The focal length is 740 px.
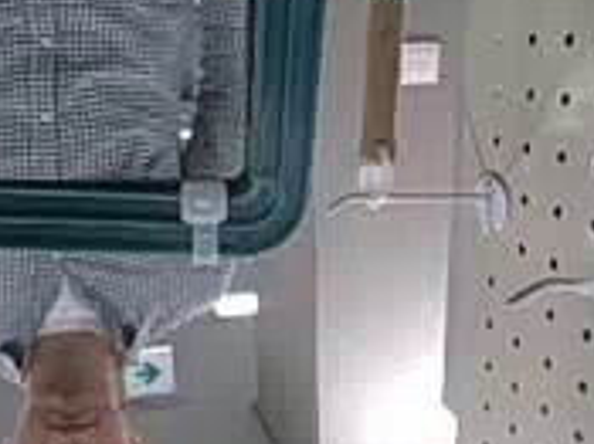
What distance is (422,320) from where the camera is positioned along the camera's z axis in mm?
2391

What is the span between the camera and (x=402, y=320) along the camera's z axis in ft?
7.791

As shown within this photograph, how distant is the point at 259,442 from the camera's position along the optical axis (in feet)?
9.611

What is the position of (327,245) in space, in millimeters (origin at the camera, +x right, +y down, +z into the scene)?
(84, 72, 2227)

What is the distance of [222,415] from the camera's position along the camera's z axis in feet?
10.024

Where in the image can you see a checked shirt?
(59, 69)

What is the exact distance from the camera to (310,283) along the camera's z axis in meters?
2.331

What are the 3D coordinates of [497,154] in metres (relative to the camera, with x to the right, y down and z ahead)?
(0.114, -0.039, 0.442)

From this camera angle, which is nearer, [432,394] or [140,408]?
[432,394]

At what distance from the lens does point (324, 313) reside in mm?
2303

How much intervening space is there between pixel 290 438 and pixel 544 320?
2470 millimetres

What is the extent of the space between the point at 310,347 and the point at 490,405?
6.395 ft

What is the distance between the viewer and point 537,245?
414mm

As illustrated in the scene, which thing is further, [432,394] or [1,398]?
[1,398]

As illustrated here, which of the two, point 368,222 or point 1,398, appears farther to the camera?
point 1,398

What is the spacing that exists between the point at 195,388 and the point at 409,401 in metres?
1.068

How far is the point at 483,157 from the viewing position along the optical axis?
0.455m

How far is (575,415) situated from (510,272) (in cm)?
8.6
